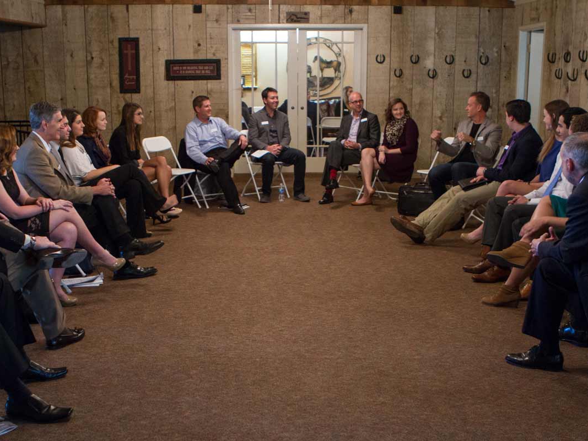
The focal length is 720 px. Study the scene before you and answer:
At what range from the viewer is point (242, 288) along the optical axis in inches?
198

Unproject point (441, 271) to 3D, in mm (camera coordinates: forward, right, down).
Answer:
(5457, 1122, 387)

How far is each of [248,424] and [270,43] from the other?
807cm

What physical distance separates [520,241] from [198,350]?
2.01 metres

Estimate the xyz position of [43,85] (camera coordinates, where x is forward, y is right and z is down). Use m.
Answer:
(10.14, -3.54, -1.91)

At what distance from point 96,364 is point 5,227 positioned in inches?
33.4

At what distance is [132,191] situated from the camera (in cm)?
612

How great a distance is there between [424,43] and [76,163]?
5880 millimetres

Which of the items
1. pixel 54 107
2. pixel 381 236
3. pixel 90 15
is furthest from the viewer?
pixel 90 15

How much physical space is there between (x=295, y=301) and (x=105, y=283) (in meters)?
1.45

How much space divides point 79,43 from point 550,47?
6.25 metres

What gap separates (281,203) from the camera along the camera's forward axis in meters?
8.44

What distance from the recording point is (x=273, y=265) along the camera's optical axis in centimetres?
567

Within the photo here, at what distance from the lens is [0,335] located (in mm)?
2918

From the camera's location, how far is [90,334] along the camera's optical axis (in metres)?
4.11

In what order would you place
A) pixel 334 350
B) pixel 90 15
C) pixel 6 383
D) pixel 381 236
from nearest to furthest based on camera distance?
pixel 6 383
pixel 334 350
pixel 381 236
pixel 90 15

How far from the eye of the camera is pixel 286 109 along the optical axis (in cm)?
1054

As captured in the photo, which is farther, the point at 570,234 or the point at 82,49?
the point at 82,49

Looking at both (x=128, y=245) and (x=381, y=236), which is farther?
(x=381, y=236)

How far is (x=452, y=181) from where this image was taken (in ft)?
22.4

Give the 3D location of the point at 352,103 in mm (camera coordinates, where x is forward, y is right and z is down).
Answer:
(8565, 697, -1397)

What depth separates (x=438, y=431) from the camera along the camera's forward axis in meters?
2.93

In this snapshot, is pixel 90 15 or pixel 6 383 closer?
pixel 6 383
